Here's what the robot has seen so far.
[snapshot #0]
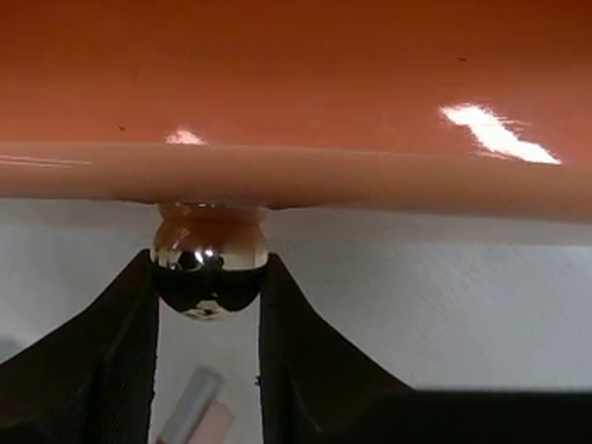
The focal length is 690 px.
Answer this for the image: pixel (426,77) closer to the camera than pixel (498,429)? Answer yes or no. No
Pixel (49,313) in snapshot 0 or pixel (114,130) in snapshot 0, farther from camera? pixel (49,313) in snapshot 0
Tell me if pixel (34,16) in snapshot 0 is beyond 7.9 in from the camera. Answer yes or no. No
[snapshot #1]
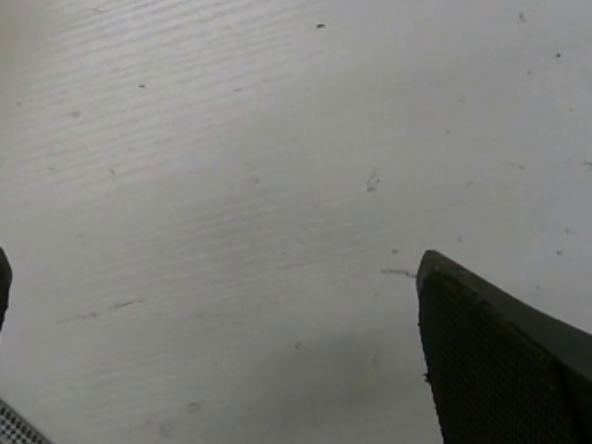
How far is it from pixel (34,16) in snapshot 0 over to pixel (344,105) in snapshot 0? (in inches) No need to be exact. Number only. 3
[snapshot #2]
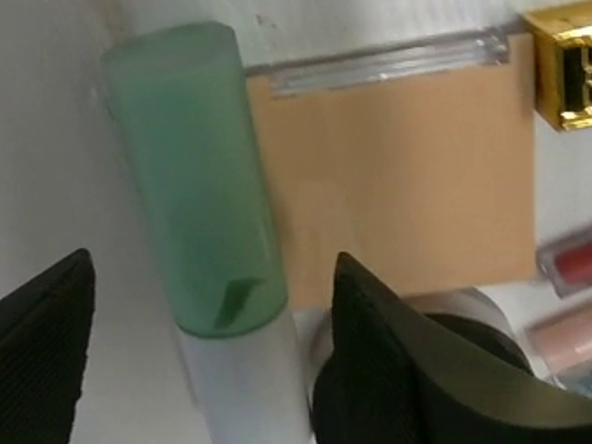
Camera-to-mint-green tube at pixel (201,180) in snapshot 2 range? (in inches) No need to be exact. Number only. 6
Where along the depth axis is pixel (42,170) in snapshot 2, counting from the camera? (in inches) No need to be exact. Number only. 7
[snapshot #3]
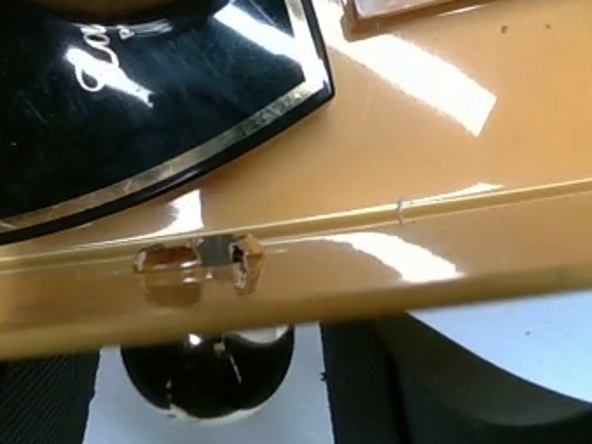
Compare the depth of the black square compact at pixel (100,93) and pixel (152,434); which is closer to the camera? black square compact at pixel (100,93)
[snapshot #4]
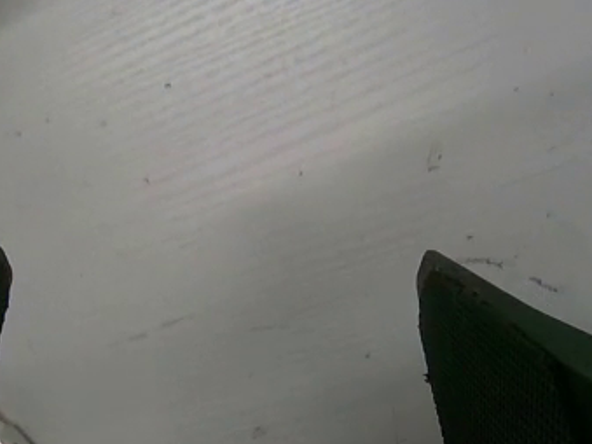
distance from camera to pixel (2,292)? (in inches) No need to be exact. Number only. 6
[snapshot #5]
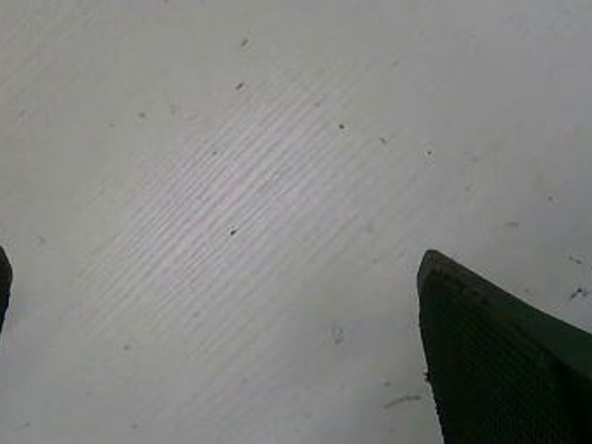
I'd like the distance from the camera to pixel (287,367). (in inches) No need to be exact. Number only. 12
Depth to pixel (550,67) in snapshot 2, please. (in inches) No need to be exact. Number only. 6
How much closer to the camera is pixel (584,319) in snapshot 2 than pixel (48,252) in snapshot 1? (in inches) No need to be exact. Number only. 3
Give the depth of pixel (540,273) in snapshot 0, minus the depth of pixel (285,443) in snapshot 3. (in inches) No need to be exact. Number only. 4
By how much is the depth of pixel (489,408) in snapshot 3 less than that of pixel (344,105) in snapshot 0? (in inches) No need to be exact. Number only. 3
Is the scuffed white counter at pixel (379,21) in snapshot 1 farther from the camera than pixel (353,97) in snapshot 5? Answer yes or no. No
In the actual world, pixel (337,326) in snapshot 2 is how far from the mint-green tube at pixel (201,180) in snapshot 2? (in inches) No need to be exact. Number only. 2
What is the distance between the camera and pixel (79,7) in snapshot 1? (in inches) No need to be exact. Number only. 10
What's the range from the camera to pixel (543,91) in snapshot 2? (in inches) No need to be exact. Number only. 6
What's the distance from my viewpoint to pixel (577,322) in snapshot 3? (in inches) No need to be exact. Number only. 9
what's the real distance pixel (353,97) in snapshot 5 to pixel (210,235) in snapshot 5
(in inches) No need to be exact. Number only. 4
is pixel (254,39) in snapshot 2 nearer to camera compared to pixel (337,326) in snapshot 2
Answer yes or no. No
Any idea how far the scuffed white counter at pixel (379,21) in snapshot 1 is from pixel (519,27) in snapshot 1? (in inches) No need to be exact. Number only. 2
